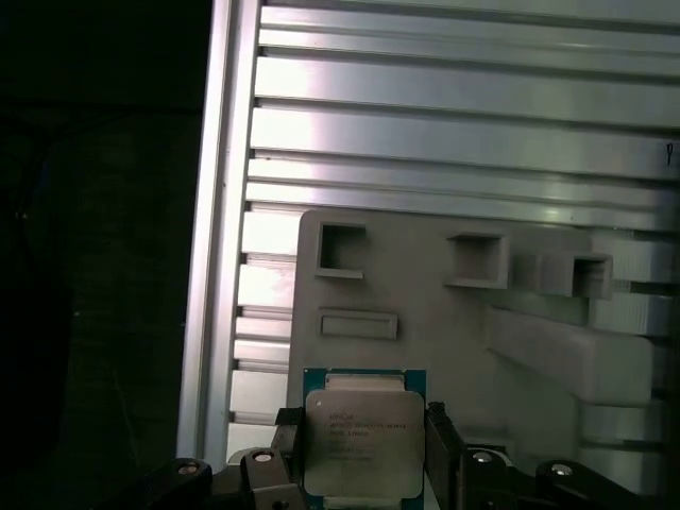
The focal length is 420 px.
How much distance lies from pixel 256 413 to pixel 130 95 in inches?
44.44

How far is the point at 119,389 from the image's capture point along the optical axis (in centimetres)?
113.7

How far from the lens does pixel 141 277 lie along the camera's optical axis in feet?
3.763

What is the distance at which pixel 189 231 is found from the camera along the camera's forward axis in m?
1.151

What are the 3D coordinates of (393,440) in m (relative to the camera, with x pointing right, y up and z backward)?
(0.020, -0.064, -0.149)

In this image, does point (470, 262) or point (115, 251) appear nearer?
point (470, 262)

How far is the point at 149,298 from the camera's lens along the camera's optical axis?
1.145 m

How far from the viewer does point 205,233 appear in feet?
1.043

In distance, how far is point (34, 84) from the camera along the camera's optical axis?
1.152 metres

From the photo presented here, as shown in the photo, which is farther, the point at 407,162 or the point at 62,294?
the point at 62,294

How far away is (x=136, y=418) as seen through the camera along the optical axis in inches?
44.75

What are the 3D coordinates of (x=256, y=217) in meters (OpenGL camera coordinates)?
(-0.062, 0.032, -0.320)

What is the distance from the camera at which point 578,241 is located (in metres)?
0.313

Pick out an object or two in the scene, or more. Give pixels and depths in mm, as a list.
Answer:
- cpu (361, 439): 149 mm
- grey fixture plate (425, 309): 310 mm

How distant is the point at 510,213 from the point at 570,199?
47mm

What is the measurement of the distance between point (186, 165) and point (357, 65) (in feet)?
3.091

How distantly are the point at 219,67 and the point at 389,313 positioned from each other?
0.743ft
